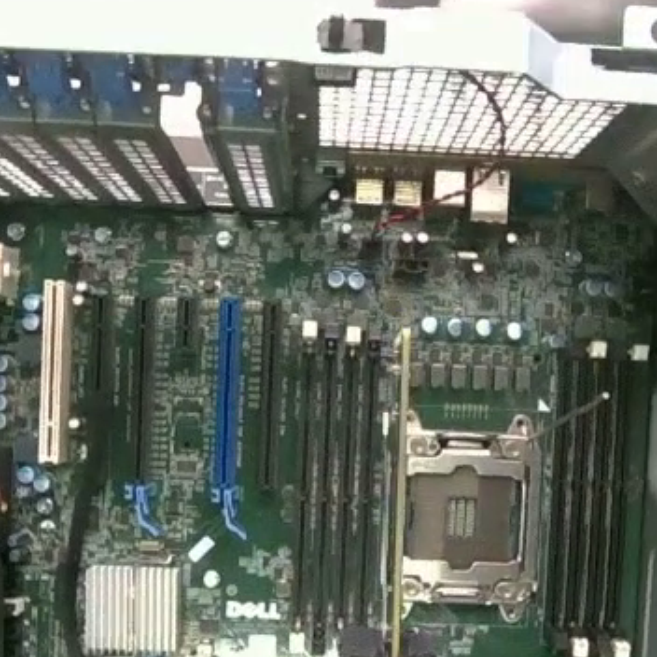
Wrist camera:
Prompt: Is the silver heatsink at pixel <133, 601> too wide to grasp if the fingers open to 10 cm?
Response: No

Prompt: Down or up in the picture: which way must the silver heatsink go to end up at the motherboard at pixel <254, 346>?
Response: Up

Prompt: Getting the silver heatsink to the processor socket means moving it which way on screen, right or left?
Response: Right

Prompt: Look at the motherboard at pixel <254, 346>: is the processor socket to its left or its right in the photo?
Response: Right

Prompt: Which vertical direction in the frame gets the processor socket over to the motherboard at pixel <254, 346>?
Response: Up

